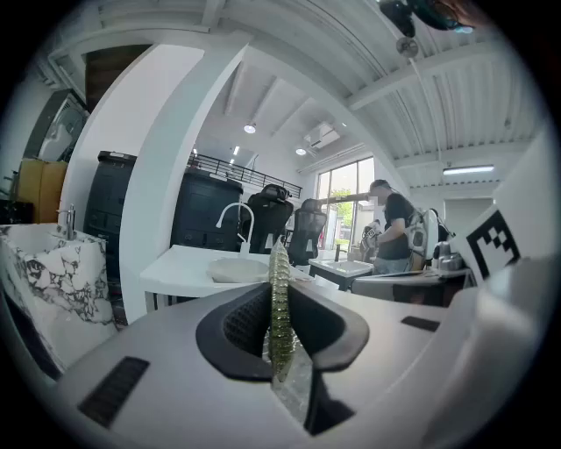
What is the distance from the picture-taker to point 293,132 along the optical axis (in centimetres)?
528.1

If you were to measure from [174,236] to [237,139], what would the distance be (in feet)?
18.43

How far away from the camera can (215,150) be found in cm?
478.7

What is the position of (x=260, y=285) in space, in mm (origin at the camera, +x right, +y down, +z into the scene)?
(-15, 51, 97)

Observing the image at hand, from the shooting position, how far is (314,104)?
143.43 inches

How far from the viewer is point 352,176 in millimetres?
5124

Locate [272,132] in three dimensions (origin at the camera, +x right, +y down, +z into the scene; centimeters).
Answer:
(-34.5, -410.9, 549.3)

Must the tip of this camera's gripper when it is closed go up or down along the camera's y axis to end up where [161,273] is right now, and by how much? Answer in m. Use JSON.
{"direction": "down", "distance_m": 0.129}

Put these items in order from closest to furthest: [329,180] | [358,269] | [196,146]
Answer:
[358,269]
[196,146]
[329,180]

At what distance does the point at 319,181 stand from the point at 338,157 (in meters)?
1.75

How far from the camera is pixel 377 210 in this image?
12.830ft

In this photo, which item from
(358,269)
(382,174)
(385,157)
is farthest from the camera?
(382,174)

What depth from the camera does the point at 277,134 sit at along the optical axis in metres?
5.51

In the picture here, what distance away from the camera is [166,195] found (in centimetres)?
49.8

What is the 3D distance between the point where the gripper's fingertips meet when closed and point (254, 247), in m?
1.20

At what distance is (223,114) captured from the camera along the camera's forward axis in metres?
4.32

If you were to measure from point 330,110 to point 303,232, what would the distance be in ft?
5.60

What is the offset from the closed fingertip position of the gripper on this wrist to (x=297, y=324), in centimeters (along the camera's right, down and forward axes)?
(0.6, 2.4, -2.6)

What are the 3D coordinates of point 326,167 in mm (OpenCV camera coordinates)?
(2393, -2740, 6248)

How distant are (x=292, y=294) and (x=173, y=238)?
96.4 cm

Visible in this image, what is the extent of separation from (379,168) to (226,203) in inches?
202.57

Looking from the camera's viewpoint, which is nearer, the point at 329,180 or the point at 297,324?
the point at 297,324

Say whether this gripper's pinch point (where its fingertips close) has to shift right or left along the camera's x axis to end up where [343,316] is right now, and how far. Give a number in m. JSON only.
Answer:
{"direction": "right", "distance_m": 0.025}

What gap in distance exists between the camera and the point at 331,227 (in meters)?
5.62

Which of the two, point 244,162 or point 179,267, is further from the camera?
point 244,162

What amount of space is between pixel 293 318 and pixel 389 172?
3.66 meters

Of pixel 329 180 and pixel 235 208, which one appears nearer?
pixel 235 208
